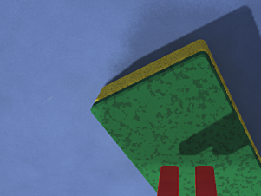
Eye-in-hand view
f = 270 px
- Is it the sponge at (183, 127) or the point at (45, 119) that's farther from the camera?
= point at (45, 119)
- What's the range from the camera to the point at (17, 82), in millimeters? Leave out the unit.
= 169
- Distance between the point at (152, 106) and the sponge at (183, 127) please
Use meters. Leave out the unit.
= 0.019
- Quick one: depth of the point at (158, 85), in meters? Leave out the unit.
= 0.127
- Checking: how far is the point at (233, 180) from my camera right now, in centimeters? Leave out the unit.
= 14.8
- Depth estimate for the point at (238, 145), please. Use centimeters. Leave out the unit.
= 13.5
